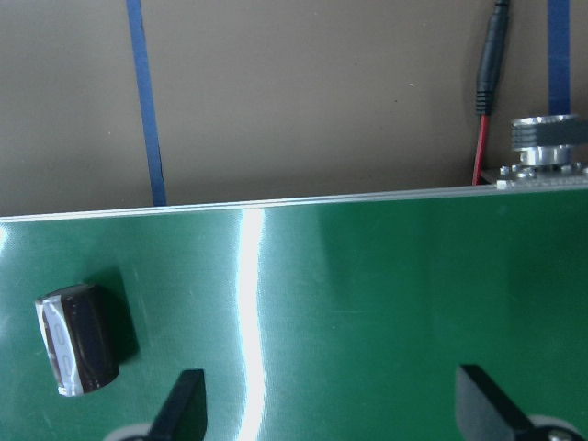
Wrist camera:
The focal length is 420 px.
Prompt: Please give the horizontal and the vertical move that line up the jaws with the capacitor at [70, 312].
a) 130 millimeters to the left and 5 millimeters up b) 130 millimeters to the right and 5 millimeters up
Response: a) 130 millimeters to the left and 5 millimeters up

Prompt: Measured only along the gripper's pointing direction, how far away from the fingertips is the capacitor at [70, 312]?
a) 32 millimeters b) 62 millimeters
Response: b) 62 millimeters

